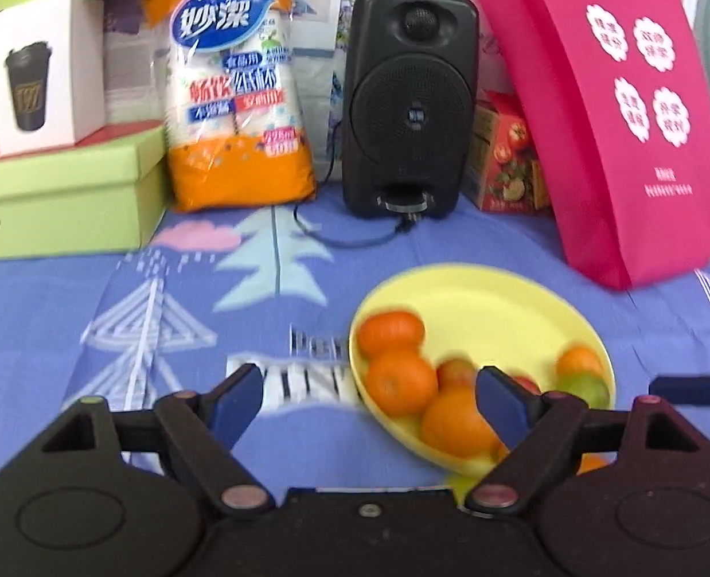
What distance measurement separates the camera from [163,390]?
227 millimetres

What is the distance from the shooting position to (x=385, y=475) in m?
0.20

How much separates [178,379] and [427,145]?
294mm

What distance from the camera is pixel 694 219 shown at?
15.56 inches

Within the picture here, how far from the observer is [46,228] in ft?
0.99

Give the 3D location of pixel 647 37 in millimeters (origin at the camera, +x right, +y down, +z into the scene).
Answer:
(357, -303, 364)

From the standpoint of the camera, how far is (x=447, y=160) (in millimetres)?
393

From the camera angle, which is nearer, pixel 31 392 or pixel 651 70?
pixel 31 392

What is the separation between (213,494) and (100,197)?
12.79 inches

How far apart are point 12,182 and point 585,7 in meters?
0.59

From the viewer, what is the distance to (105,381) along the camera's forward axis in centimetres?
22.4

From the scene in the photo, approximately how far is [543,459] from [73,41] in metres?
0.44

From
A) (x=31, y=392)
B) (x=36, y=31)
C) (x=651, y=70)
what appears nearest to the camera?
(x=31, y=392)

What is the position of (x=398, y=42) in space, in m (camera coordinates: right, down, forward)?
(0.037, -0.215, 0.330)

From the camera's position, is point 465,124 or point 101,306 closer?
point 101,306

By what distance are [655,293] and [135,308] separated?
47.4 cm

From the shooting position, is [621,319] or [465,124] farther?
[465,124]

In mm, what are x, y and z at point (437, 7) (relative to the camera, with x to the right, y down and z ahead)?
(73, -251, 320)

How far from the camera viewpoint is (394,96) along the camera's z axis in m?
0.35

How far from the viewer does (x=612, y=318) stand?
1.076 ft

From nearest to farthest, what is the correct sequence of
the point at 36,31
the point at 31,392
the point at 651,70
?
the point at 31,392 → the point at 36,31 → the point at 651,70

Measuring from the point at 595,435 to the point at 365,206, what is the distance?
13.85 inches

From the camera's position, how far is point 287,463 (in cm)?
20.3
